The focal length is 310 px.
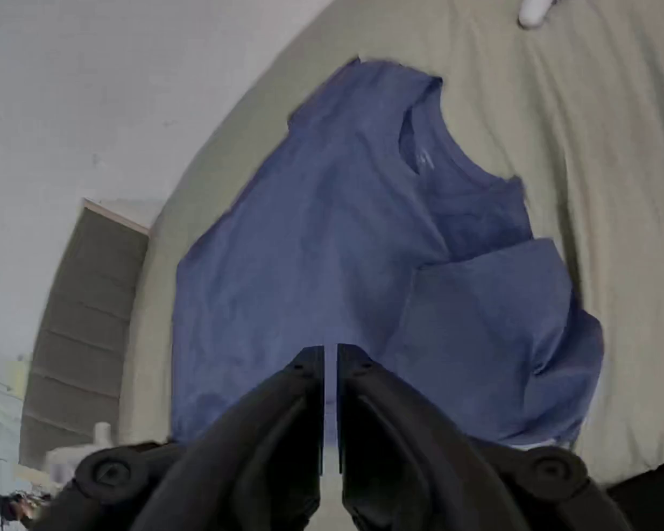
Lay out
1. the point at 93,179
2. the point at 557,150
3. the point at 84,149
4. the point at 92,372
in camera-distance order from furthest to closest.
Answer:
the point at 93,179
the point at 84,149
the point at 92,372
the point at 557,150

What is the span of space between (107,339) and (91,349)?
0.081 meters

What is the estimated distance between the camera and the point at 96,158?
998mm

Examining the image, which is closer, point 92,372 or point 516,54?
point 516,54

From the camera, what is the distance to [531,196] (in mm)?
207

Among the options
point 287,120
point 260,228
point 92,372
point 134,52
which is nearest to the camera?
point 260,228

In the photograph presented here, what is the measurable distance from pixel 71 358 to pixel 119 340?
0.215m

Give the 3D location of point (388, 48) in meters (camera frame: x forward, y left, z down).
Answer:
(0.411, -0.097, -0.354)

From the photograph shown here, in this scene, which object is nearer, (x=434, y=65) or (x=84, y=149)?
(x=434, y=65)

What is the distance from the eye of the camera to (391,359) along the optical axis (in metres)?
0.248

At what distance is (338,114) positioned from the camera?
0.412 meters

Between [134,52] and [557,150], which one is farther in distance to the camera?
[134,52]

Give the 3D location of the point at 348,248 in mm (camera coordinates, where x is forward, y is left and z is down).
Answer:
(335, -19, -19)

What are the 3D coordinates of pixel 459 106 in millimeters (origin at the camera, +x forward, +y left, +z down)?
(282, -140, -168)

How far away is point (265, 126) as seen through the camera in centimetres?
65.3

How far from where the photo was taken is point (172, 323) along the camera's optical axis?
2.120 feet

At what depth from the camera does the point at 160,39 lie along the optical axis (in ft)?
2.354

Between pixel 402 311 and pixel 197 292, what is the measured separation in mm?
477

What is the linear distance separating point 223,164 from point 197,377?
0.563 meters

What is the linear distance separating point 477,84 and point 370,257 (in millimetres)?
226

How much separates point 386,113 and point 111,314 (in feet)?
4.015

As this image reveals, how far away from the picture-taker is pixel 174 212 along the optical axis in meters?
1.026

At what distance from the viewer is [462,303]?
22.4 cm
